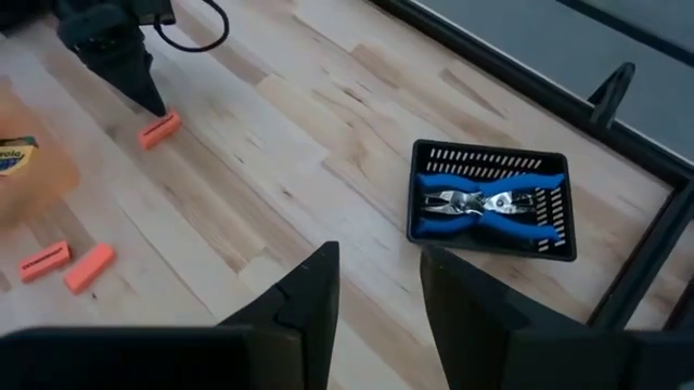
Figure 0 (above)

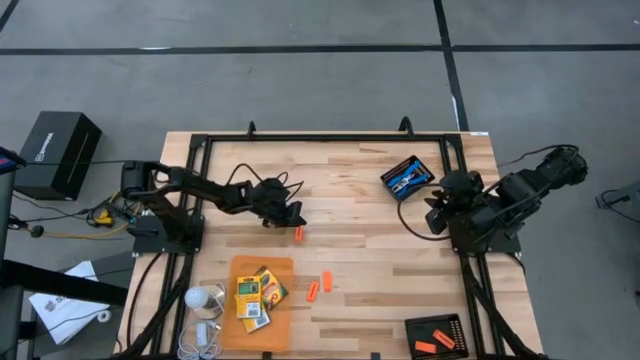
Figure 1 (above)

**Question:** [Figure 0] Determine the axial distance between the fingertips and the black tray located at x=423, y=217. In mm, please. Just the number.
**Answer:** 247

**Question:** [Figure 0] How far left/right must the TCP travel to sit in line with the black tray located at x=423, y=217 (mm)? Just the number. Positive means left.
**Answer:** -69

